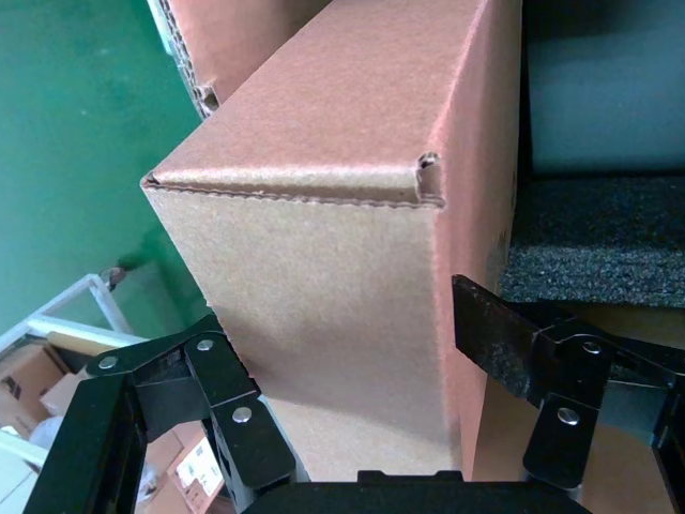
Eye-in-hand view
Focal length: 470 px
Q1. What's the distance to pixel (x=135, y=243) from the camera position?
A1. 1.789 m.

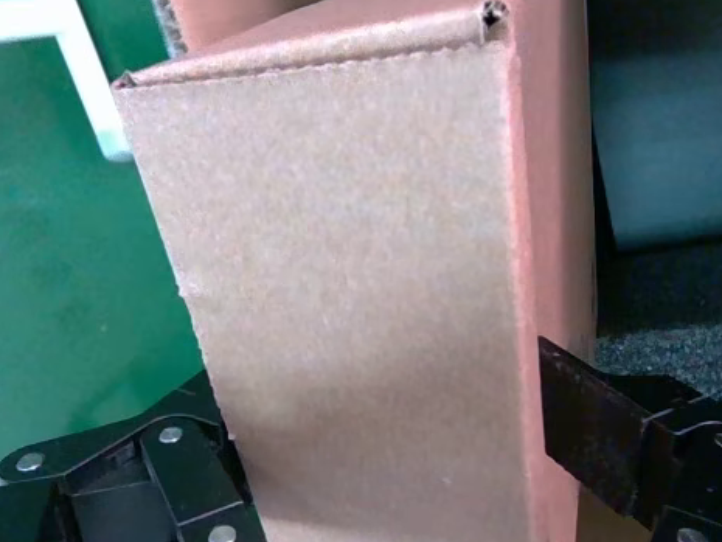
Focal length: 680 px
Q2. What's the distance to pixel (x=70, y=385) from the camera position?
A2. 1.670 m.

